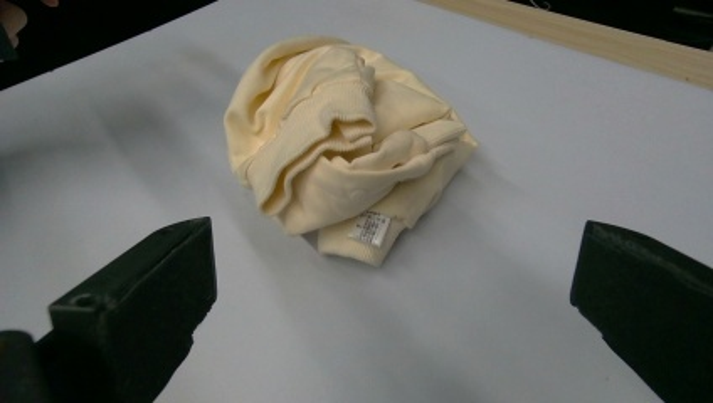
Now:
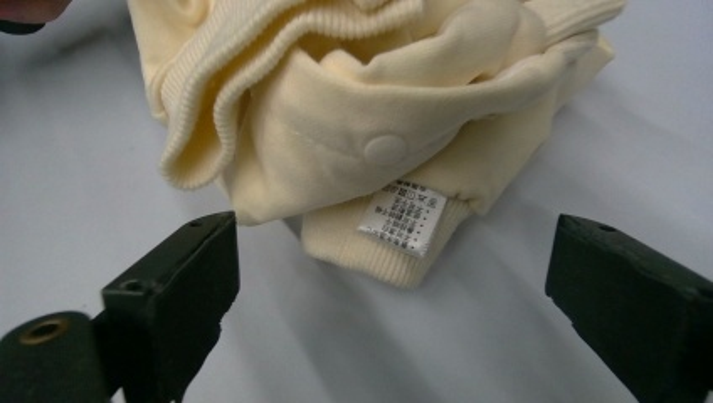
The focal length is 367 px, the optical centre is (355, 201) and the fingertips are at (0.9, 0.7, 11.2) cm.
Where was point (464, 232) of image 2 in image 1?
[404, 238]
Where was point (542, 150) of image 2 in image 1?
[445, 194]
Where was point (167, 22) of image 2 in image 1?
[243, 134]
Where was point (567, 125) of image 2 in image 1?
[461, 180]
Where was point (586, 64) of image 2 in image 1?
[461, 152]
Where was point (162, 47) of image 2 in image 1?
[242, 147]
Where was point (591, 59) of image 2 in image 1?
[466, 148]
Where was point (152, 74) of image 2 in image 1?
[239, 161]
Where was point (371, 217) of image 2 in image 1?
[354, 229]
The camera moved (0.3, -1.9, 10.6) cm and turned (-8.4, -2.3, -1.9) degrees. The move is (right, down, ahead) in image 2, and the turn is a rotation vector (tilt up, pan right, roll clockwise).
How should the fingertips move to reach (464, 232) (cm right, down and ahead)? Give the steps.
Match in image 1: (404, 238)
Lens distortion: small
With the camera's turn undone = (404, 238) rotated by (8.4, 2.3, 1.9) degrees = (418, 186)
Parallax in x = 418 - 464 = -46 px
Pixels from centre = 418 - 355 = 63 px
Depth = (focal length * move right - pixels from centre * move ahead) / parallax = (367 * 0.3 - 63 * 10.6) / (-46) = (110.1 - 667.8) / (-46) = -557.7 / (-46) = 12.1 cm
Right of the camera = (x - centre x) * depth / focal length = (464 - 355) * 12.1 / 367 = 3.6 cm
Down from the camera = (y - centre y) * depth / focal length = (232 - 201) * 12.1 / 367 = 1.0 cm
Offset = (right, down, depth) - fingertips = (3.6, 1.0, 12.1) - (0.9, 0.7, 11.2) = (2.7, 0.3, 0.9) cm
Would the fingertips close on that exact spot? maybe
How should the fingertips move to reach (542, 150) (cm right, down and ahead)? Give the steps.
Match in image 1: (445, 194)
Lens distortion: small
With the camera's turn undone = (445, 194) rotated by (8.4, 2.3, 1.9) degrees = (463, 143)
Parallax in x = 463 - 542 = -79 px
Pixels from centre = 463 - 355 = 108 px
Depth = (focal length * move right - pixels from centre * move ahead) / parallax = (367 * 0.3 - 108 * 10.6) / (-79) = (110.1 - 1144.8) / (-79) = -1034.7 / (-79) = 13.1 cm
Right of the camera = (x - centre x) * depth / focal length = (542 - 355) * 13.1 / 367 = 6.7 cm
Down from the camera = (y - centre y) * depth / focal length = (150 - 201) * 13.1 / 367 = -1.8 cm
Offset = (right, down, depth) - fingertips = (6.7, -1.8, 13.1) - (0.9, 0.7, 11.2) = (5.8, -2.5, 1.9) cm
Would the fingertips close on that exact spot? no
